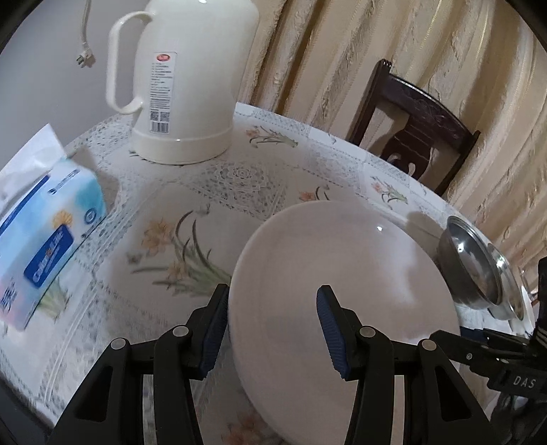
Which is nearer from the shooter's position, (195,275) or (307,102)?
(195,275)

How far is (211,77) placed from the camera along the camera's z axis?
157mm

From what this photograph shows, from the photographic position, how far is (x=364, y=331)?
0.241 feet

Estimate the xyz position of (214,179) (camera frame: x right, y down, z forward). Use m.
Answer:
(-0.057, -0.042, 0.204)

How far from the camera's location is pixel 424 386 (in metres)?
0.042

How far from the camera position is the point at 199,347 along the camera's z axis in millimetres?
67

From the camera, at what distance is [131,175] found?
175 millimetres

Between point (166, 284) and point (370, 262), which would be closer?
point (166, 284)

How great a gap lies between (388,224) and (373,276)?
0.054 metres

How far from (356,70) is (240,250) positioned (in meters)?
0.619

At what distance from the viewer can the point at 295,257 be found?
154 millimetres

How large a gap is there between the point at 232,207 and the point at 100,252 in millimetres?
117

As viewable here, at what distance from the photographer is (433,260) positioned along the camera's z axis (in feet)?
0.758

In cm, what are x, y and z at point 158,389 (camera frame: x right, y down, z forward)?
(-3.5, 4.9, 4.4)

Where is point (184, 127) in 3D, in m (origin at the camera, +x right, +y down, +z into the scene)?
(-0.084, -0.091, 0.181)

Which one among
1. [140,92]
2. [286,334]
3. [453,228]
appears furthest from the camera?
[453,228]

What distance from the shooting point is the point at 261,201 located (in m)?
0.203

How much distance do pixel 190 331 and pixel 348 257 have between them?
0.140 metres

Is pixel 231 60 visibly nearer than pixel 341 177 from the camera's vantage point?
Yes

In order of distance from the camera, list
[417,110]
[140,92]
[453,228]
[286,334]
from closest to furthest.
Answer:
[286,334], [140,92], [453,228], [417,110]

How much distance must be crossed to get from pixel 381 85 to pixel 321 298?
2.087 feet

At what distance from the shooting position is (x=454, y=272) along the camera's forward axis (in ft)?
0.587

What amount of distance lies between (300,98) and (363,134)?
0.711 ft
